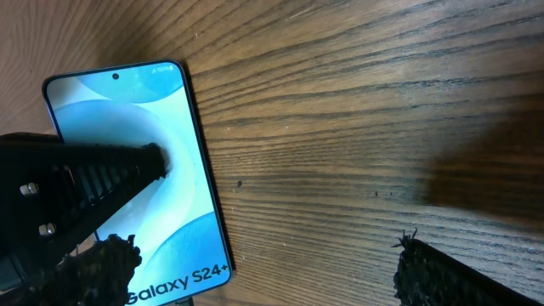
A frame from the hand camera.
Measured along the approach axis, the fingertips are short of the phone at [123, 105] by 8.7 cm.
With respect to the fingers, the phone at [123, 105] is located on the left.
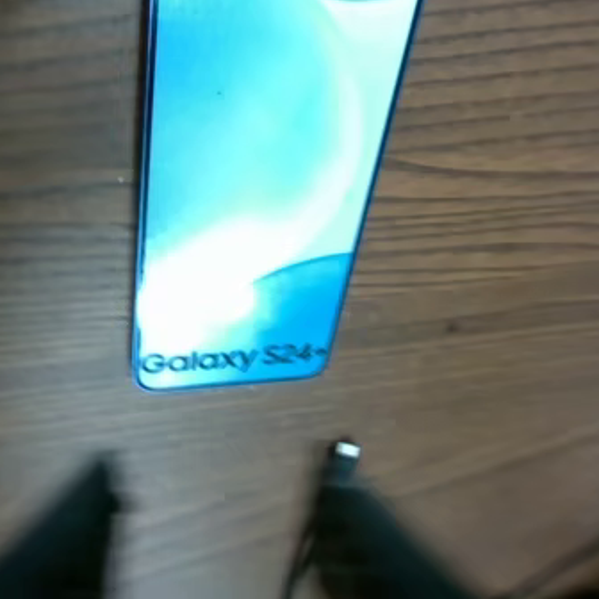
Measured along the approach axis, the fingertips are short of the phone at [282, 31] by 9.7 cm.
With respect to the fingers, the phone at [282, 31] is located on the right.
